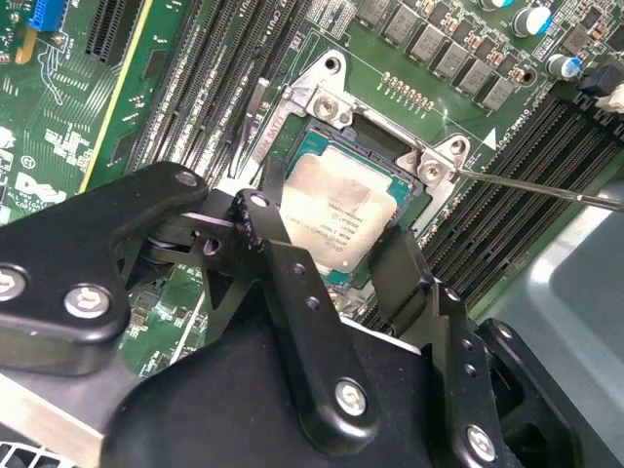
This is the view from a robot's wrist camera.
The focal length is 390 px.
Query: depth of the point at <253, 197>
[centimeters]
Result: 11.2
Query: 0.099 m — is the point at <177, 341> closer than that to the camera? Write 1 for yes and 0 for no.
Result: 0
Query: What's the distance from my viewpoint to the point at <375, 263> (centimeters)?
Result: 15.6
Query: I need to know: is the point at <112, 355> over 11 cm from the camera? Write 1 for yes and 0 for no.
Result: 0
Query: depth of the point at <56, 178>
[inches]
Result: 5.9
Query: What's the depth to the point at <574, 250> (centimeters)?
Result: 16.2
